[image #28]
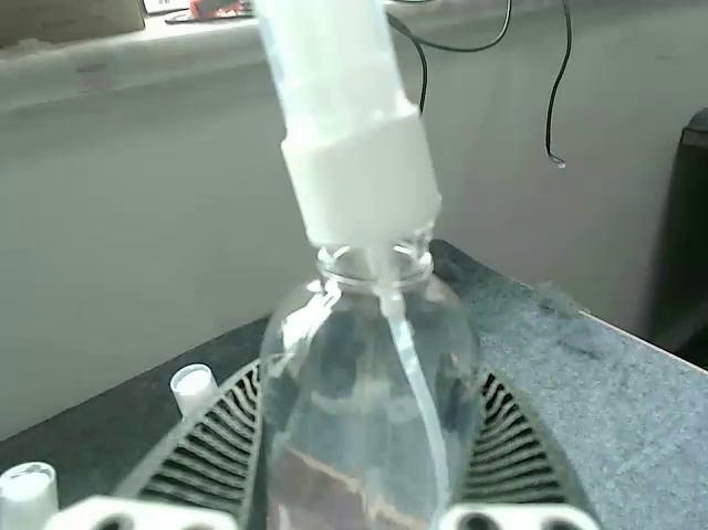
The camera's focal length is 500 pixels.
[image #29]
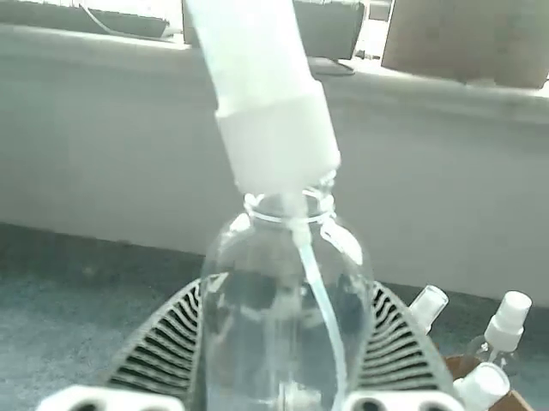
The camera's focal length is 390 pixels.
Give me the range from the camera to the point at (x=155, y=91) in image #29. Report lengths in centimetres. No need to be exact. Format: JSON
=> {"result_cm": 47}
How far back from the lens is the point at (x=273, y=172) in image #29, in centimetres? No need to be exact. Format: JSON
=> {"result_cm": 9}
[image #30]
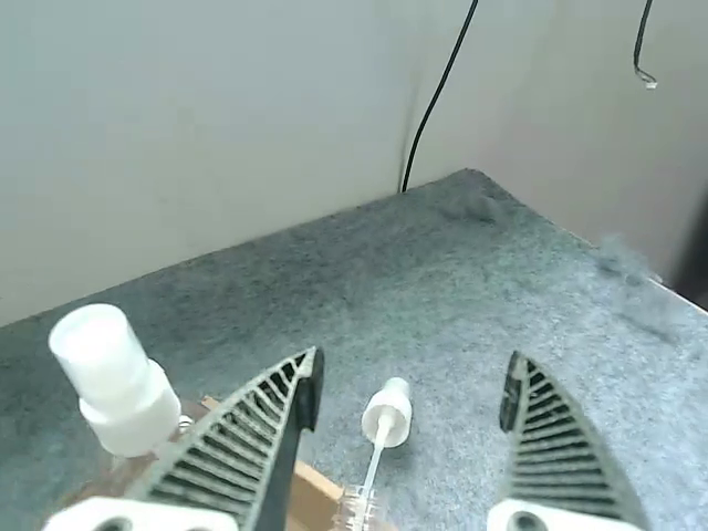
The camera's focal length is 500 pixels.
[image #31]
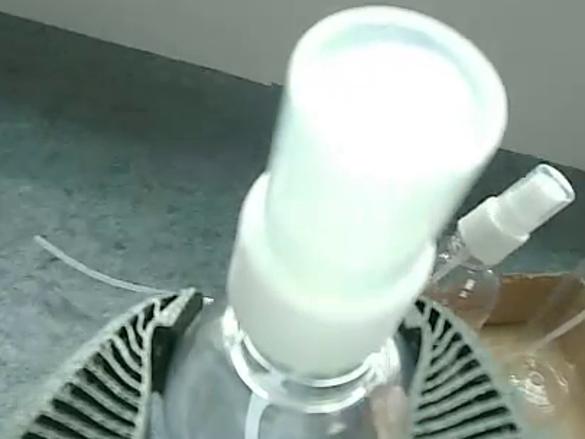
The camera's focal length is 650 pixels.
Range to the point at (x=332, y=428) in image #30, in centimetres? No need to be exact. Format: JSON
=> {"result_cm": 26}
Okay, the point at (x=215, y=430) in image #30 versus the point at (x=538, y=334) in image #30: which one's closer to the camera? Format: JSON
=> {"result": "point at (x=215, y=430) in image #30"}
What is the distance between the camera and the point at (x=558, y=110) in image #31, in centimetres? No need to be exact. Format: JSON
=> {"result_cm": 48}
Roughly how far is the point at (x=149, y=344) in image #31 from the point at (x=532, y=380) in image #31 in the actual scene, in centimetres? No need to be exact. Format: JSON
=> {"result_cm": 29}
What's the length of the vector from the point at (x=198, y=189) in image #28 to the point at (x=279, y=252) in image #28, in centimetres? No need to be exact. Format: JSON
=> {"result_cm": 10}
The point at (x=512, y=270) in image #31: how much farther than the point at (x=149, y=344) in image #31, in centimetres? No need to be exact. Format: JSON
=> {"result_cm": 32}
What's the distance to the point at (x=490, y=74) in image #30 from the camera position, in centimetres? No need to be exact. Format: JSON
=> {"result_cm": 42}
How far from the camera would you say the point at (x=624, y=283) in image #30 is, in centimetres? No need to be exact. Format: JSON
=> {"result_cm": 35}
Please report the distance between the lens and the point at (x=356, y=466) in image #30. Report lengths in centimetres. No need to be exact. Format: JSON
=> {"result_cm": 25}
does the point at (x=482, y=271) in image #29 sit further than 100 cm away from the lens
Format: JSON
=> {"result": false}
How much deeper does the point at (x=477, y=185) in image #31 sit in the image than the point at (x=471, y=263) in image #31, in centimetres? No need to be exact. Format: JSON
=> {"result_cm": 20}
